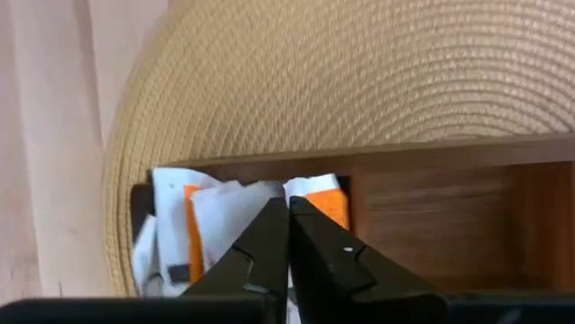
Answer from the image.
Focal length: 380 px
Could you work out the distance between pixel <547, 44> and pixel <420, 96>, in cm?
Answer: Straight line: 6.3 centimeters.
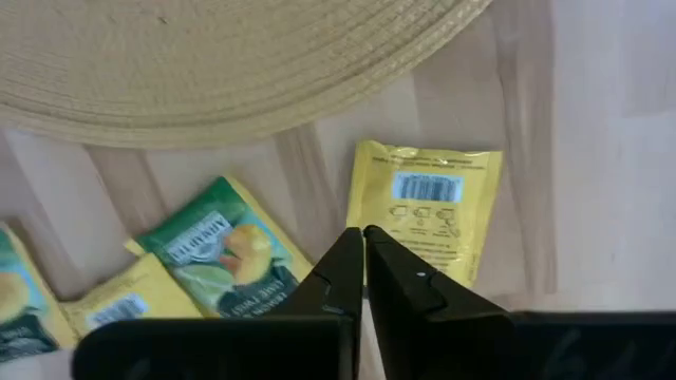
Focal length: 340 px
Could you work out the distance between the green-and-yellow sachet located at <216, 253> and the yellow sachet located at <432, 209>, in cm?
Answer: Straight line: 11.1 centimeters.
